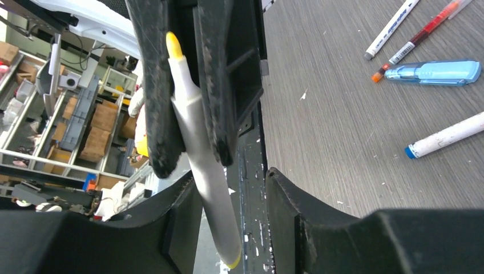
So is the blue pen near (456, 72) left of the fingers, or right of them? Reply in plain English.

To bring the tool in line with the blue pen near (456, 72), nudge it right.

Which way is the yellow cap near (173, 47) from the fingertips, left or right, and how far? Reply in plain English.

Taken left-right from the claw, the yellow cap near (173, 47) is located 1.7 centimetres left.

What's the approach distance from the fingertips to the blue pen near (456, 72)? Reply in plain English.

For the fingertips to be even with the blue pen near (456, 72), the arm must advance 12.8 centimetres.

